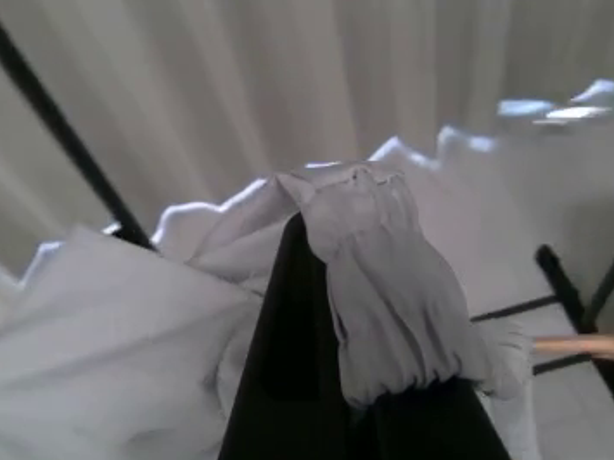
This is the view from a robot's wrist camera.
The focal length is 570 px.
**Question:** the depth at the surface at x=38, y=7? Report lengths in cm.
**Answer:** 103.8 cm

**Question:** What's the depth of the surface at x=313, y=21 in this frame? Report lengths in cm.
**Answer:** 120.4 cm

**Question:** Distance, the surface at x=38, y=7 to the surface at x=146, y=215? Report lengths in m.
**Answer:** 0.640 m

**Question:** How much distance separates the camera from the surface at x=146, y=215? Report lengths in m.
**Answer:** 1.551 m

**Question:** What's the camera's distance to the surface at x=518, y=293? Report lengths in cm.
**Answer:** 132.4 cm

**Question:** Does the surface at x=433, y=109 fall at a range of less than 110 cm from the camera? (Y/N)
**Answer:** N

